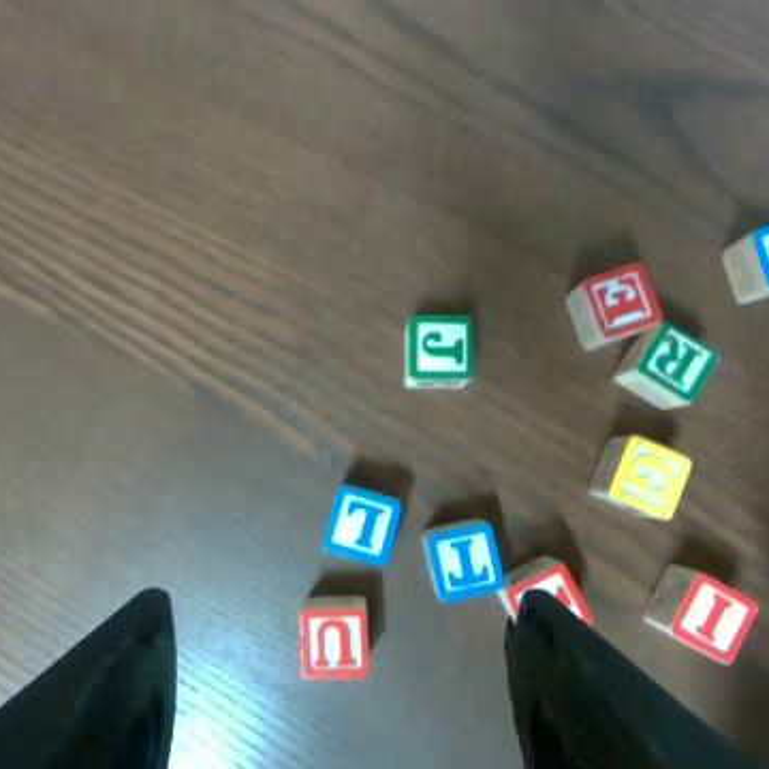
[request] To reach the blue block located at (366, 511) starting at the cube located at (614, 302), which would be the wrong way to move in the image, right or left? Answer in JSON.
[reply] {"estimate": "right"}
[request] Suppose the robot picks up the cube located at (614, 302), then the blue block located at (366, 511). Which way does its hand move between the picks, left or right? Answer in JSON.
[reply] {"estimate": "left"}
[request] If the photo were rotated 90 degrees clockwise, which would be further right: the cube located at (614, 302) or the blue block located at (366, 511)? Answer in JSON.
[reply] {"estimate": "the cube"}
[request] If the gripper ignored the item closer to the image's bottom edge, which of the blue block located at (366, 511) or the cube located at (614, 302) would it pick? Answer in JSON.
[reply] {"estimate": "the cube"}
